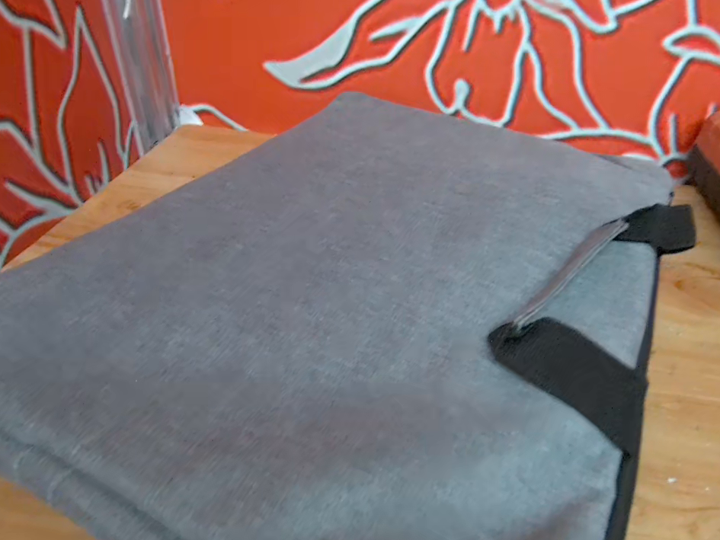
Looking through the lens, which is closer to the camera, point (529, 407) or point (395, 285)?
point (529, 407)

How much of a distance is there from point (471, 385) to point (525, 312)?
50mm

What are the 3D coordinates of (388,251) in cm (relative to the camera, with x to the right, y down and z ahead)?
(1.6, -0.8, 26.9)

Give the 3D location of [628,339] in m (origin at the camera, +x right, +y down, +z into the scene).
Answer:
(0.126, 0.031, 0.232)

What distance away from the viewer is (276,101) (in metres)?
0.54

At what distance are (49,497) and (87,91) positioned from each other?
355 millimetres

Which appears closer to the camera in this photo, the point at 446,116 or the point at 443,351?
the point at 443,351

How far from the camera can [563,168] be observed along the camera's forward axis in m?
0.37

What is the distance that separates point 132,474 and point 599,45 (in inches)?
18.32

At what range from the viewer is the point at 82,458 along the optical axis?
180 mm

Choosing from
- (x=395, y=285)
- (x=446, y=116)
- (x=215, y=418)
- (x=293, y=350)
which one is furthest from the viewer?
(x=446, y=116)

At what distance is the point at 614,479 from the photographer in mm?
176

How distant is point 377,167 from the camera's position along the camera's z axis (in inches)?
14.52

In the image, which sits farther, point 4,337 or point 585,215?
point 585,215

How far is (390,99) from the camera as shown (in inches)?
20.18

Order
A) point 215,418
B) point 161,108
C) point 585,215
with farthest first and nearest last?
1. point 161,108
2. point 585,215
3. point 215,418

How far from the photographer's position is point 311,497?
16.3 centimetres

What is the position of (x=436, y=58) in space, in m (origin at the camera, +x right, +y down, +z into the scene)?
(0.073, -0.180, 0.484)

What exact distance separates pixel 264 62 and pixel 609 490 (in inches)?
18.52

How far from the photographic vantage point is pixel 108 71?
46.5 cm

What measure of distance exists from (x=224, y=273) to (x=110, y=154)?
0.28m

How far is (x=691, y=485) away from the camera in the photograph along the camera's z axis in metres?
0.21

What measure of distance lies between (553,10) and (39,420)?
18.06 inches
